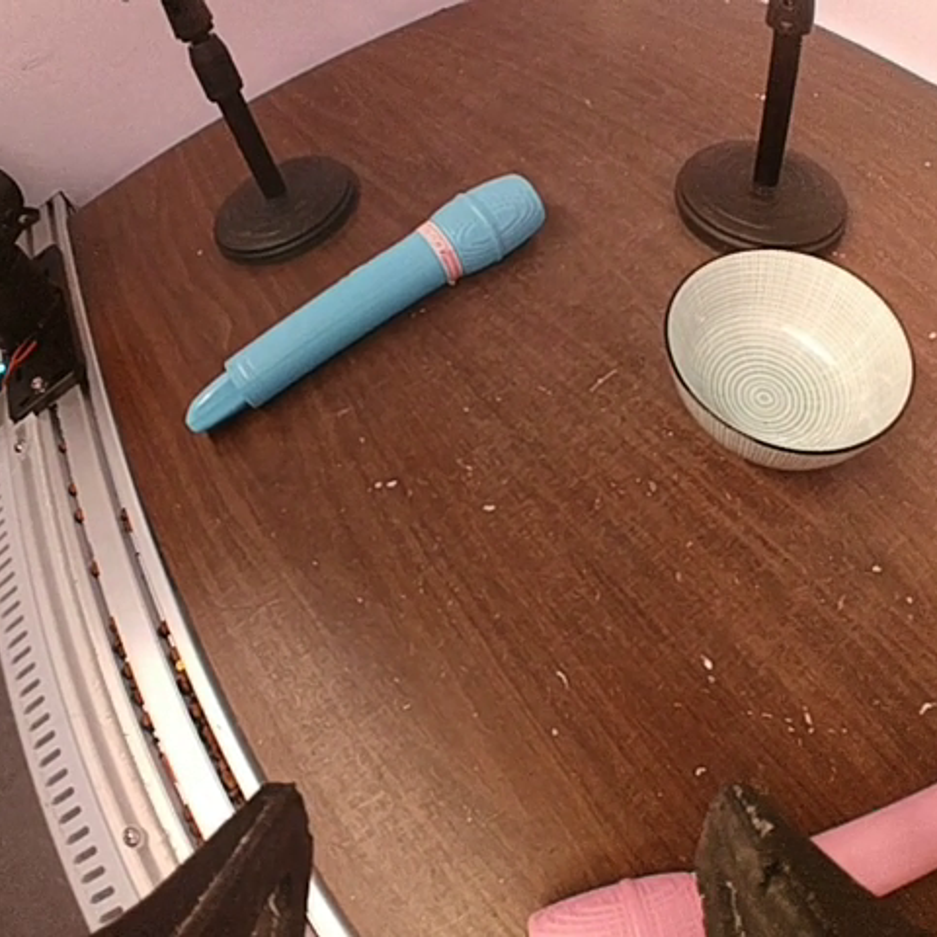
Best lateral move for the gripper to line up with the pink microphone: right.
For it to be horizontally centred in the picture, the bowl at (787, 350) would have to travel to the left.
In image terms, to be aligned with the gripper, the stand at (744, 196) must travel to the left.
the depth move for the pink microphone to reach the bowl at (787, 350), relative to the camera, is farther
